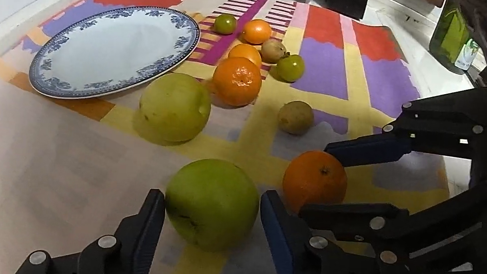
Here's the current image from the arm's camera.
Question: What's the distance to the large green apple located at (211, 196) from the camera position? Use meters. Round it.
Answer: Around 0.11 meters

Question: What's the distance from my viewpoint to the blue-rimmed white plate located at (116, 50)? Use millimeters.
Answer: Around 271 millimeters

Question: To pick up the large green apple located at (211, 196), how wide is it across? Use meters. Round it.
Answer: Around 0.05 meters

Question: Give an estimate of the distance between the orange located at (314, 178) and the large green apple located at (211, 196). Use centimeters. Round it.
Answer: Around 6 centimeters

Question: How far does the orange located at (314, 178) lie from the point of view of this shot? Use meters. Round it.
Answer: Around 0.13 meters

